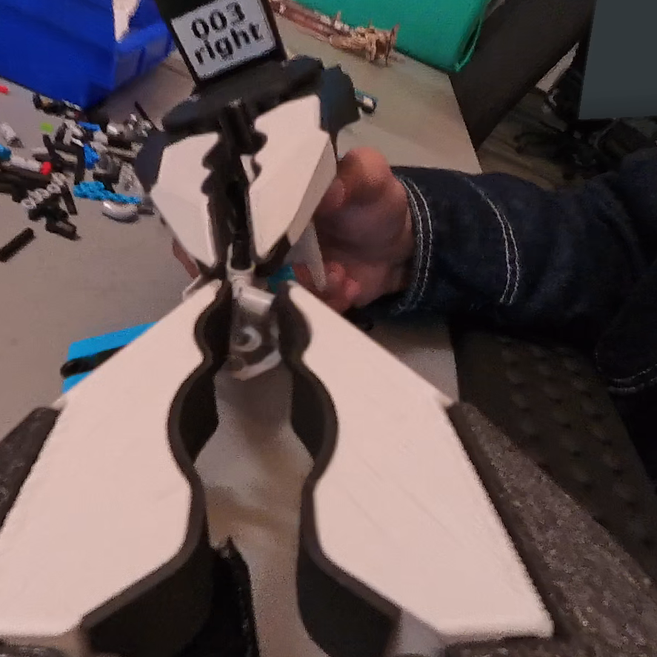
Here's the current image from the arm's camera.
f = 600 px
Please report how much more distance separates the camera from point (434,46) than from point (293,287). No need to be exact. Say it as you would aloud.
One thousand one hundred eighty-eight millimetres.
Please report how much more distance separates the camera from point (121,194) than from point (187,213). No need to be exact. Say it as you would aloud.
One hundred seventy-eight millimetres.
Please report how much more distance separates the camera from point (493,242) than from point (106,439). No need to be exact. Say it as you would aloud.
Two hundred seventy-six millimetres.
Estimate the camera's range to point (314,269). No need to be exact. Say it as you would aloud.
Two hundred seventeen millimetres.
